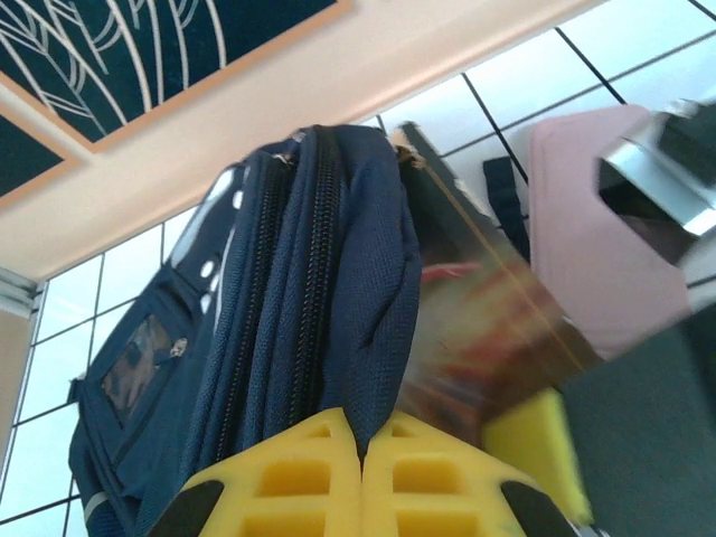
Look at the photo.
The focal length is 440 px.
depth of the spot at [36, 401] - 500 millimeters
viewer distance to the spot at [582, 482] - 112 millimeters
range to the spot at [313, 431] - 81 millimeters
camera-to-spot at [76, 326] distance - 535 millimeters
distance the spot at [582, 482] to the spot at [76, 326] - 582 millimeters
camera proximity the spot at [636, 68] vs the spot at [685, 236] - The spot at [685, 236]
